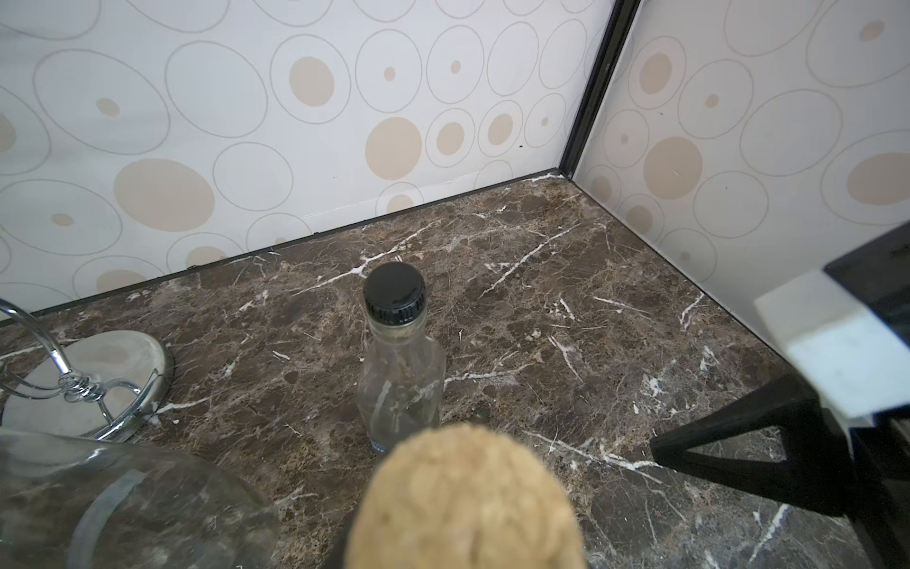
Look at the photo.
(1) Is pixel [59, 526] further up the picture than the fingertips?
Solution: No.
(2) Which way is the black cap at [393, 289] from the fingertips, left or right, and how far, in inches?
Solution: 1.0 in to the left.
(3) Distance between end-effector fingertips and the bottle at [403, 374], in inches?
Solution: Approx. 3.5 in.
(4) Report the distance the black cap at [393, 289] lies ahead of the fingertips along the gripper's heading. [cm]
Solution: Approx. 6.6 cm.
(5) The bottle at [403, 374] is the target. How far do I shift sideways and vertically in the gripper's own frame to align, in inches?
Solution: 1.1 in to the left, 1.4 in down.
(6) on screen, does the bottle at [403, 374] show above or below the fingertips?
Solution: Above.
